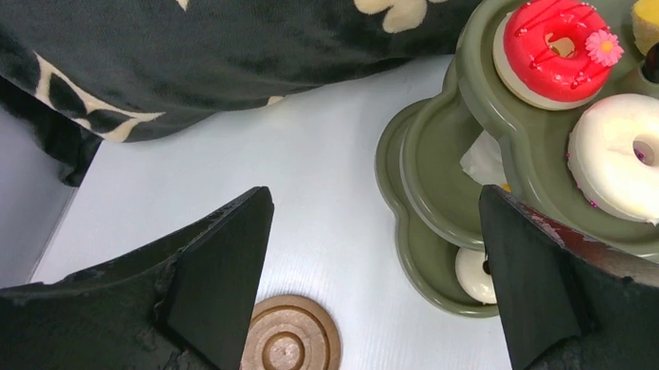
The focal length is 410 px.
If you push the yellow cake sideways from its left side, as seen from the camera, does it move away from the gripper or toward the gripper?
away from the gripper

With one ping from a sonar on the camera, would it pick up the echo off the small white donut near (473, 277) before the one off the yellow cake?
no

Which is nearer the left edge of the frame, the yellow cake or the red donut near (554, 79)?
the red donut

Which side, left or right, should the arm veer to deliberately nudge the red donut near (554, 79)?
right

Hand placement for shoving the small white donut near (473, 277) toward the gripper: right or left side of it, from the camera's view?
right

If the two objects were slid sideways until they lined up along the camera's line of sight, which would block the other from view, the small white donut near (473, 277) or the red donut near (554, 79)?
the red donut

